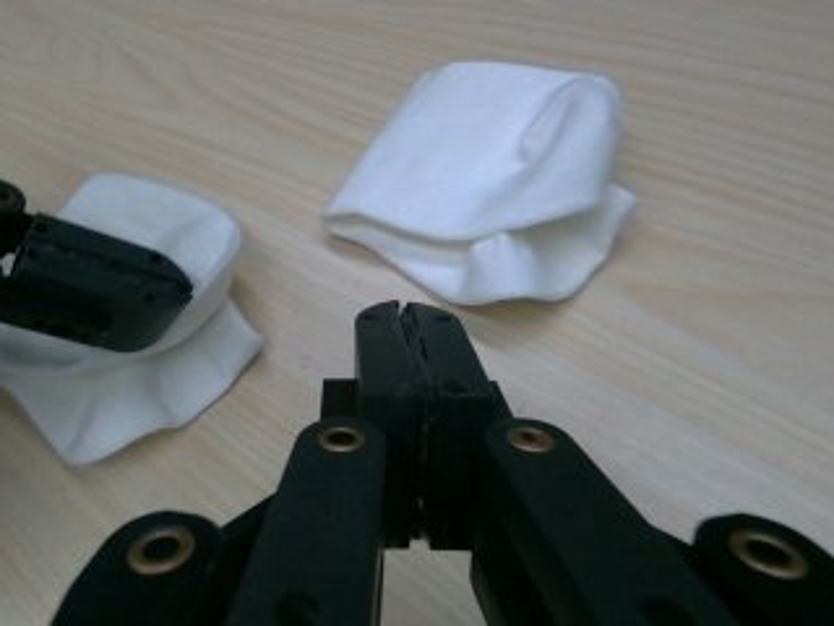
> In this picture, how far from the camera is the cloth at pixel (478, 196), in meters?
Close to 0.182 m.
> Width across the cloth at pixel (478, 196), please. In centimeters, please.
About 8.9 cm across.
